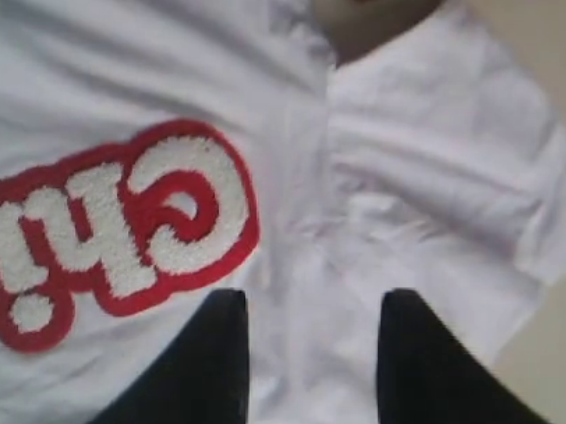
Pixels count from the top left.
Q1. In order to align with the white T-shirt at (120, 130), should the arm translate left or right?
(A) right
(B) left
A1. B

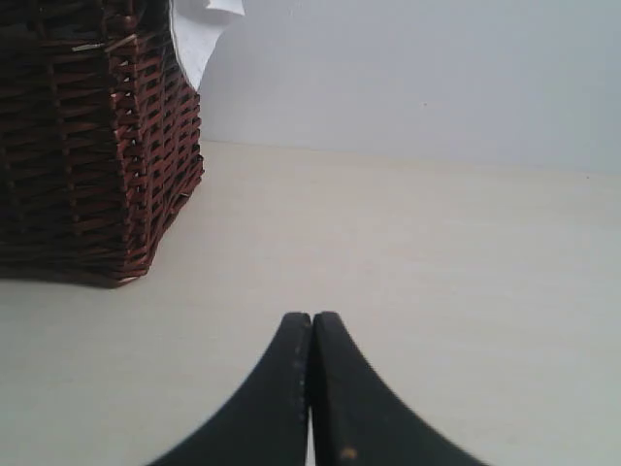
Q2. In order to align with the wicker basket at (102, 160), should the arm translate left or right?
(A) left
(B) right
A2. A

